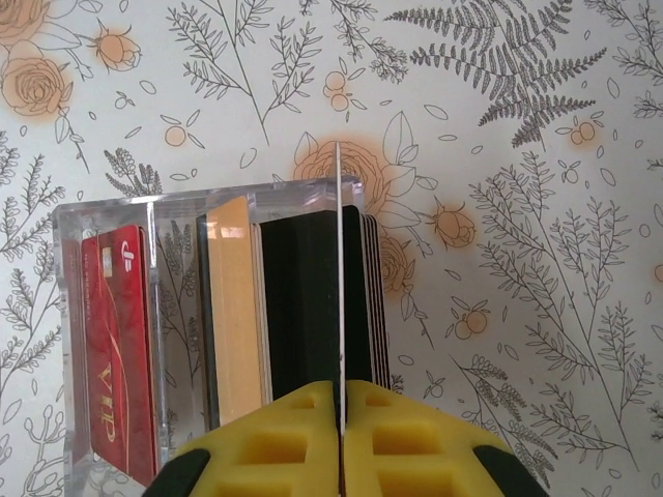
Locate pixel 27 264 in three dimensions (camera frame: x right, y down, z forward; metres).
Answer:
(-0.133, 0.007, 0.173)

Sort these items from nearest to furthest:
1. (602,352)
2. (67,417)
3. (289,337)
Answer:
(289,337) → (67,417) → (602,352)

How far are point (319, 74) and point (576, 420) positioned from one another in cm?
20.3

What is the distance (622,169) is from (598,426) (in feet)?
0.410

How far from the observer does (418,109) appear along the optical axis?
0.191m

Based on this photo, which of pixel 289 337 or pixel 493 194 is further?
pixel 493 194

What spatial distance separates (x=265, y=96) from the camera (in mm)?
186

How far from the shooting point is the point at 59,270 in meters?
0.174

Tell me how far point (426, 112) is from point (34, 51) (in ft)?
0.588

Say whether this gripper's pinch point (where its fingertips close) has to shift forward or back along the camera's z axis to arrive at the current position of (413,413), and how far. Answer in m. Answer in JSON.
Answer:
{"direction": "back", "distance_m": 0.020}

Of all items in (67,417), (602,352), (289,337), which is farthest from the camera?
(602,352)

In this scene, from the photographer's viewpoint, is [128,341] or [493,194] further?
[493,194]

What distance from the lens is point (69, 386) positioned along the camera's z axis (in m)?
0.171

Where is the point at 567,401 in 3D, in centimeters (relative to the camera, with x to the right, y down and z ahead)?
(11.0, 7.2, 18.9)

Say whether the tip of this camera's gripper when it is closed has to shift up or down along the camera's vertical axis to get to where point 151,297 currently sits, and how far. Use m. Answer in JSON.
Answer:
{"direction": "up", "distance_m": 0.020}

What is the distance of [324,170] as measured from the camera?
0.609ft

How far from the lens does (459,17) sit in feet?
0.641

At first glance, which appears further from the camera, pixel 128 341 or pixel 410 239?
pixel 410 239

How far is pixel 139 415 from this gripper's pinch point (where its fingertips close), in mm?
78

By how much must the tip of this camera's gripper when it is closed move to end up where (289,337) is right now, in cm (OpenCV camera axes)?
(-1.4, -1.1, 2.1)

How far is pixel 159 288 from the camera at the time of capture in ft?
0.570

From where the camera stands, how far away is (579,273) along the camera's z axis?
193 millimetres

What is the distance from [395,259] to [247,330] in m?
0.091

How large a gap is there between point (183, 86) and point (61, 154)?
0.062 meters

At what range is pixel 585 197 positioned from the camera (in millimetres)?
196

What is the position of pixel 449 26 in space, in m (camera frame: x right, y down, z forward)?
(0.056, -0.108, 0.195)

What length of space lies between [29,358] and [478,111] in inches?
9.07
